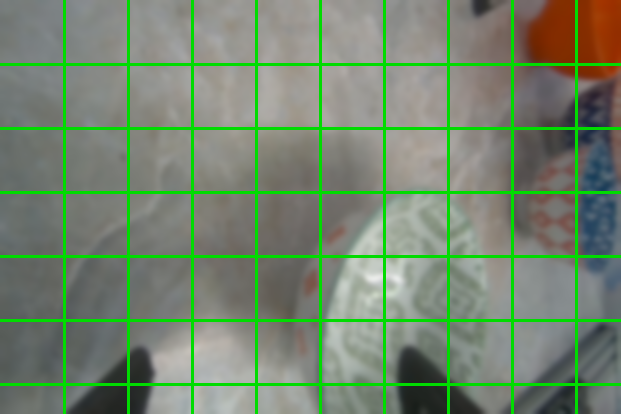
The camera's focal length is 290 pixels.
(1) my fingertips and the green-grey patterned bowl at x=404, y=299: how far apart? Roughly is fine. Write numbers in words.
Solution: Eleven centimetres.
